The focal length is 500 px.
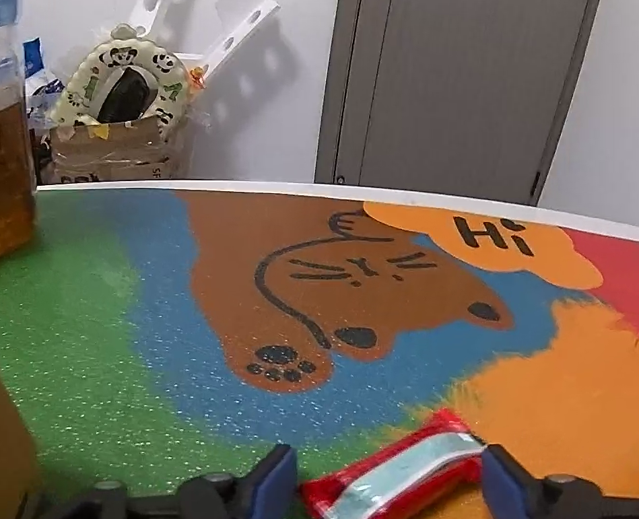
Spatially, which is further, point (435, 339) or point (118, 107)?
point (118, 107)

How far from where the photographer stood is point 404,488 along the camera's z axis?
0.452 ft

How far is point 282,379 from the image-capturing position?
0.651ft

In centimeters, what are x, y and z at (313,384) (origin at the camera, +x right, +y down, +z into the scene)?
(-0.3, 5.0, 19.7)

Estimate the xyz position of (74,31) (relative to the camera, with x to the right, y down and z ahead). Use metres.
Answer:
(-0.874, -0.822, 1.483)

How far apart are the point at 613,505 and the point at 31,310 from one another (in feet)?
0.824

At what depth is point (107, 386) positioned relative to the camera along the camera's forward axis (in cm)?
18.7

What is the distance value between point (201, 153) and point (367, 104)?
0.606 meters

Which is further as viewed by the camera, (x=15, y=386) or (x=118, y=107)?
(x=118, y=107)

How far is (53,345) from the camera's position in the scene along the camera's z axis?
20.4 cm

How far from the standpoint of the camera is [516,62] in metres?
1.553

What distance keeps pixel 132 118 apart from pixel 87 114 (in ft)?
0.473

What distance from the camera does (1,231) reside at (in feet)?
0.830

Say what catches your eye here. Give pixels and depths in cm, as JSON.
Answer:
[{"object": "play mat", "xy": [140, 359], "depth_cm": 20.2}, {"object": "red snack bar", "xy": [399, 487], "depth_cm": 13.8}]

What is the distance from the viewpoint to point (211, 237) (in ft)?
0.947

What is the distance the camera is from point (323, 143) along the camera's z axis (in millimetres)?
1739

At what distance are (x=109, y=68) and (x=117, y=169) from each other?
31.6cm

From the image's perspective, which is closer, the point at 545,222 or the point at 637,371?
the point at 637,371
